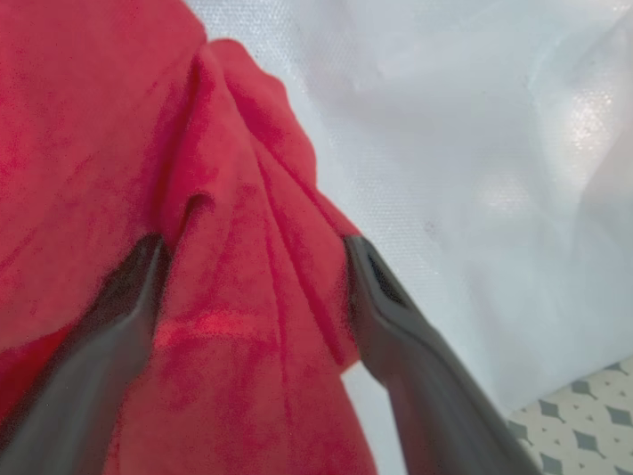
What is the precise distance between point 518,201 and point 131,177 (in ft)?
0.413

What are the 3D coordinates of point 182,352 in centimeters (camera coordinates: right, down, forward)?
(-3.0, 2.6, 9.5)

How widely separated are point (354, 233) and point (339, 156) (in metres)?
0.040

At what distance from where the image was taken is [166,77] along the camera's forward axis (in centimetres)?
10.4

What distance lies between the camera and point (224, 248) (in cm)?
10.1

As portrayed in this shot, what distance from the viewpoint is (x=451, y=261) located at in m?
0.161

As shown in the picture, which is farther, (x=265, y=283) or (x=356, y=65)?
(x=356, y=65)

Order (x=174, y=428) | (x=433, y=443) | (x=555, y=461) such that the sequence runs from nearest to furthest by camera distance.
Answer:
(x=433, y=443) < (x=174, y=428) < (x=555, y=461)

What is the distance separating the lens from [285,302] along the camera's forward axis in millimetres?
101

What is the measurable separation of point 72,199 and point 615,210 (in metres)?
0.166

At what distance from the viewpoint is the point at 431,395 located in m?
0.074

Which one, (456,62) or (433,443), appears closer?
(433,443)

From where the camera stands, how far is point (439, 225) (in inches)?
6.23

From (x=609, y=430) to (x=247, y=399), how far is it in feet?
0.354

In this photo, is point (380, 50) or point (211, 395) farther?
point (380, 50)

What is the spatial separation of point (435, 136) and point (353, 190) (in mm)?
32

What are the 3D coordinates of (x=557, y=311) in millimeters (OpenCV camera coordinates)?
(84, 26, 167)

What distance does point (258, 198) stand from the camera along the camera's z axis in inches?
4.12

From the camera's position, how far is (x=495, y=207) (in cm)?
15.8

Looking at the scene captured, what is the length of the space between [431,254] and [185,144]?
9.5cm

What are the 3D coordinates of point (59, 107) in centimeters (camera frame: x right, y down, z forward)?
(-6.1, -3.1, 9.4)

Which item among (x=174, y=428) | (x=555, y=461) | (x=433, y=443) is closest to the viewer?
(x=433, y=443)

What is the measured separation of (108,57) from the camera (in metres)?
0.098
